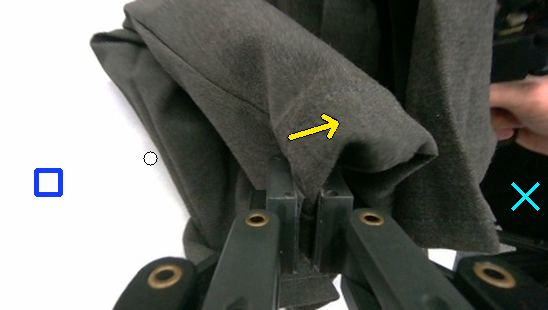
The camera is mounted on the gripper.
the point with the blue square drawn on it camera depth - 6.2 in.
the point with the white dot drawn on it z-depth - 7.5 in.
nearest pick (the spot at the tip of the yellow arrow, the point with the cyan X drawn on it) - The spot at the tip of the yellow arrow.
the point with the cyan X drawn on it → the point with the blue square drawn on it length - 54.3 in.
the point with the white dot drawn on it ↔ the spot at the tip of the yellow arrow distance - 6.0 in.
